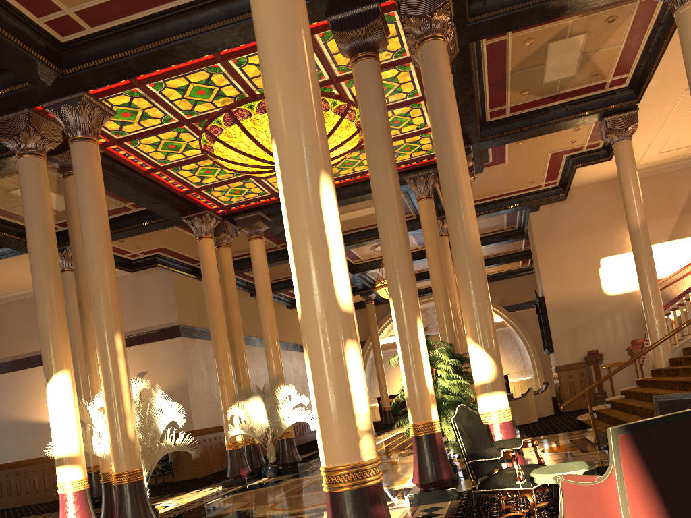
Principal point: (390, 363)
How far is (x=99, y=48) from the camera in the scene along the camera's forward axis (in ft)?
23.5

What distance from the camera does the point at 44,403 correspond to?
17359 millimetres

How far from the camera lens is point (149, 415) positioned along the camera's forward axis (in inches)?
319

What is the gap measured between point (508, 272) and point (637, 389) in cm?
1747

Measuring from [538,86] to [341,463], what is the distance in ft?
30.1

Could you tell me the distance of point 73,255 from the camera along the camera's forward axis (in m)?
8.67

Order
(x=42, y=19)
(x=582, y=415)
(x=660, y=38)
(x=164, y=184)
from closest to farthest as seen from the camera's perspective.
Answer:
(x=42, y=19), (x=660, y=38), (x=164, y=184), (x=582, y=415)

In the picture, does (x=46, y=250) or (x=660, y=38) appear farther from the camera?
(x=660, y=38)

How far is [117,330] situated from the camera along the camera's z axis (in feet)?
25.2

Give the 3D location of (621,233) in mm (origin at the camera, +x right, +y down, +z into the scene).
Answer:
(6493, -3693, 16685)

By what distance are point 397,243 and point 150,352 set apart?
39.6 feet

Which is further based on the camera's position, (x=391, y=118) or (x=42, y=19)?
(x=391, y=118)

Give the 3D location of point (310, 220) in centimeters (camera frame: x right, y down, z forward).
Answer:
(-50, -86, 351)

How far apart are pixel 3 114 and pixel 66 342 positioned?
3.13 m

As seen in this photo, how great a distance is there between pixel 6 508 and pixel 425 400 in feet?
53.3

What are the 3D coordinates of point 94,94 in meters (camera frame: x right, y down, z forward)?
(-4.21, -3.77, 8.21)

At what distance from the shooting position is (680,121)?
13.3m

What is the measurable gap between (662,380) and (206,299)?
907 centimetres

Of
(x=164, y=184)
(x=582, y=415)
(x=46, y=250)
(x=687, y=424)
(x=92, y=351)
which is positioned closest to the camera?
(x=687, y=424)

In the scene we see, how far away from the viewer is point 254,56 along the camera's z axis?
315 inches

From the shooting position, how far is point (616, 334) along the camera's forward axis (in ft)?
54.6

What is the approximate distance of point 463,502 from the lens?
6.44 meters
